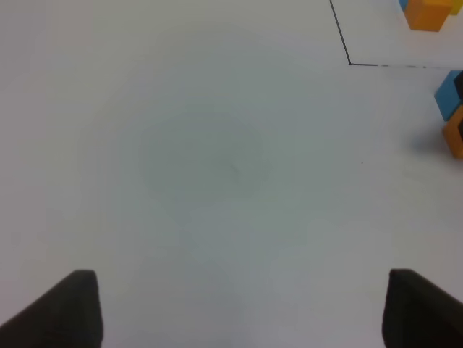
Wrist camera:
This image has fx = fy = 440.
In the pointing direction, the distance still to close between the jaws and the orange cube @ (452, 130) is 335 millimetres.
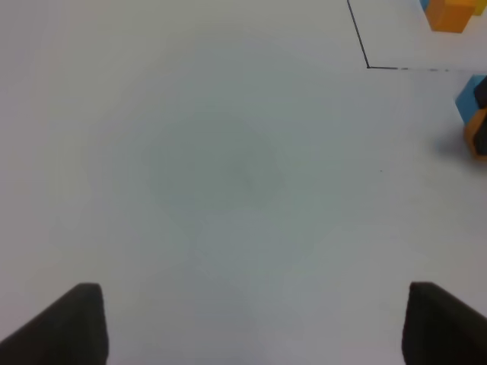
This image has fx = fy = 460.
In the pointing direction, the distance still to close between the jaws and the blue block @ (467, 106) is 372 millimetres.
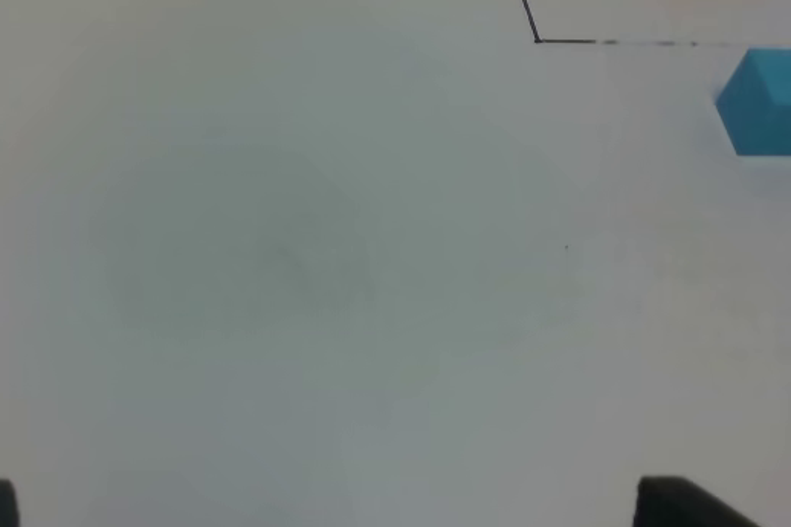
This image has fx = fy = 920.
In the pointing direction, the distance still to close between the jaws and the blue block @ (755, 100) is 365 millimetres.
